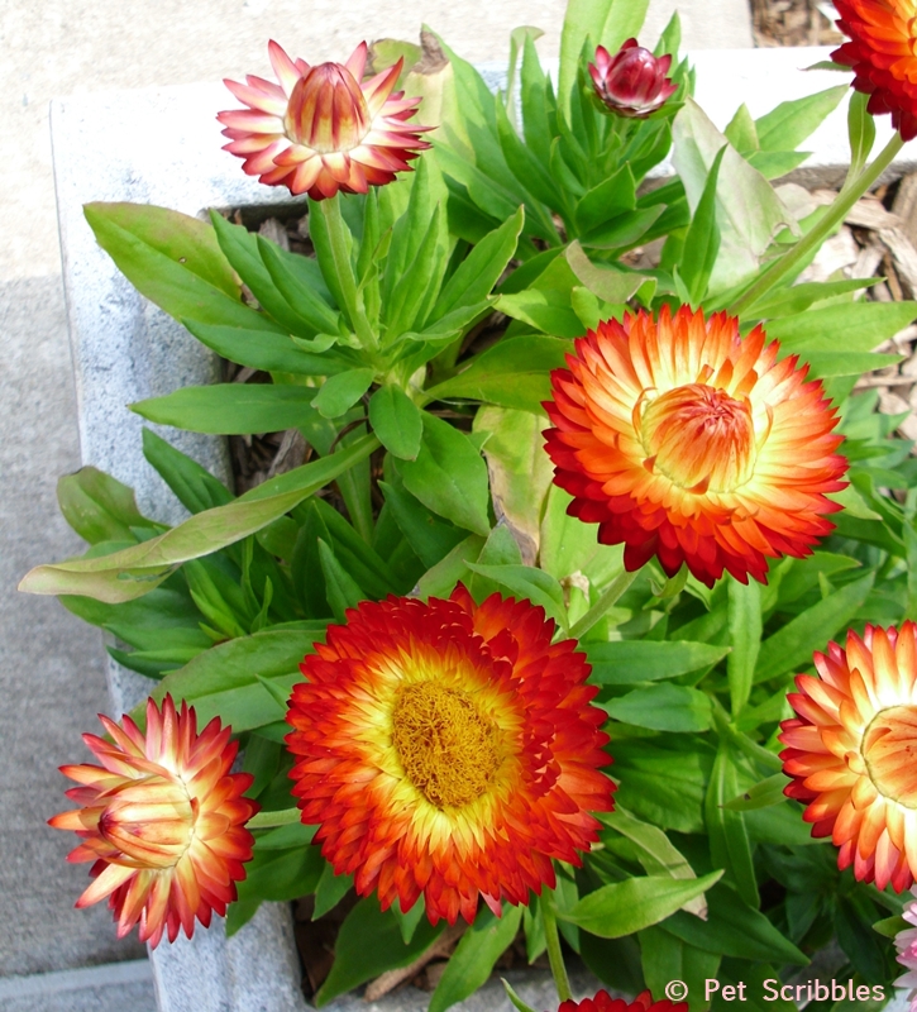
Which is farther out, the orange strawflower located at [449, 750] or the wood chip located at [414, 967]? It's the wood chip.
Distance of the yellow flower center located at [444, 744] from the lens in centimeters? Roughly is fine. It's about 24 centimetres away.
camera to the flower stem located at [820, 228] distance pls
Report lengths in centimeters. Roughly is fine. Looks like 28 centimetres.
